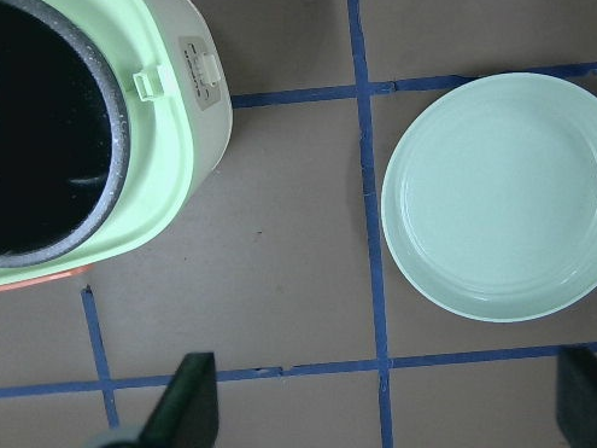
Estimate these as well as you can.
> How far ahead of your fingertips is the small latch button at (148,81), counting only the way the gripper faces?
Approx. 10.6 cm
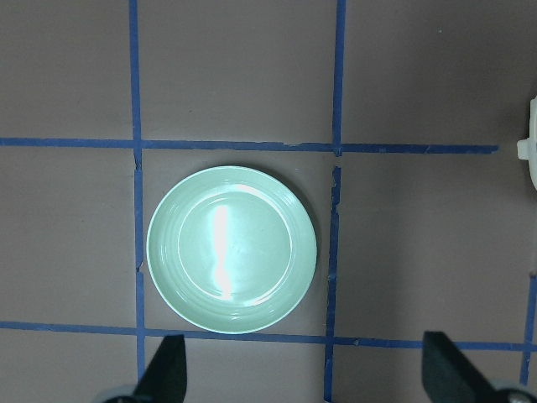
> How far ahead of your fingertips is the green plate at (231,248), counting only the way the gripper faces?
Approx. 32.1 cm
